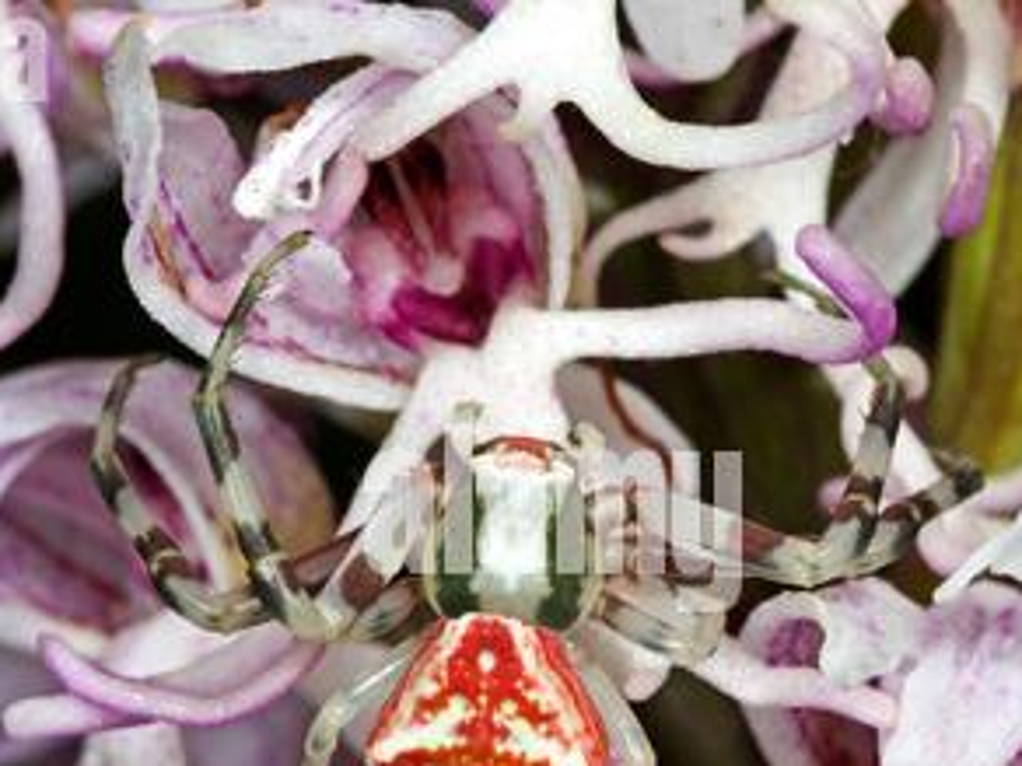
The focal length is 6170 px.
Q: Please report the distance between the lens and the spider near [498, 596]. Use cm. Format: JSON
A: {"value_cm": 11.1}
